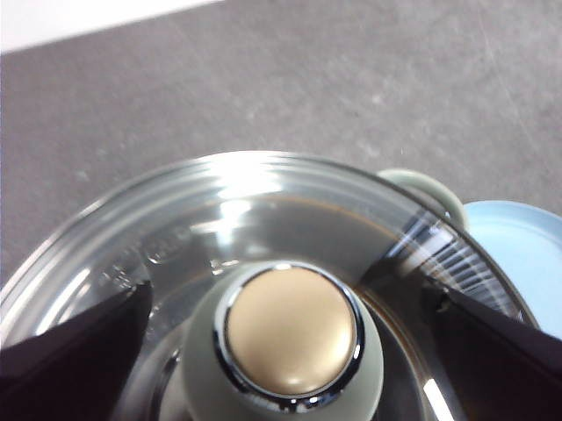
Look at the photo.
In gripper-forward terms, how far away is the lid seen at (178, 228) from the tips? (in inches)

3.3 in

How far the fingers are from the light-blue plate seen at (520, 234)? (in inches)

12.8 in

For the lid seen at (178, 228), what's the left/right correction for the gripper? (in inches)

left: 2.3 in

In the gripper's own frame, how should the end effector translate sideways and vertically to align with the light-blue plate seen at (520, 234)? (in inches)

right: 8.6 in and down: 3.2 in

